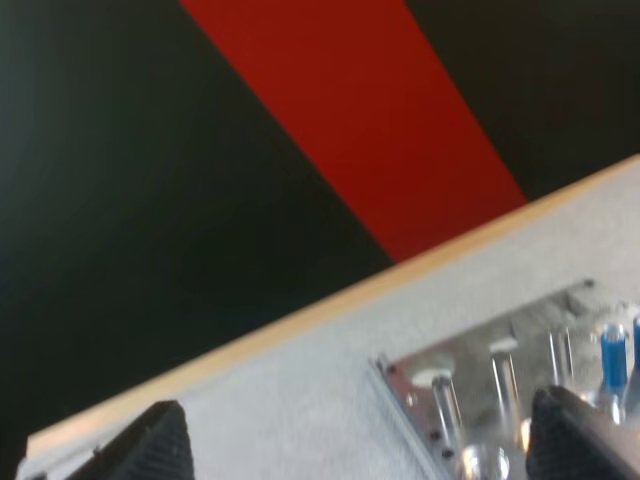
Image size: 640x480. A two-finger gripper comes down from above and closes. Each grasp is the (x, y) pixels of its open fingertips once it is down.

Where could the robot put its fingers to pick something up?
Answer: [[481, 396], [530, 371]]

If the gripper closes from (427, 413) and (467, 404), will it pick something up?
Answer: Yes

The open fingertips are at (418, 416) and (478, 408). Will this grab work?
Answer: Yes

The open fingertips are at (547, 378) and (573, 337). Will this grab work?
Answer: Yes

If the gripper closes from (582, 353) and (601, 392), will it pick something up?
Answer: No

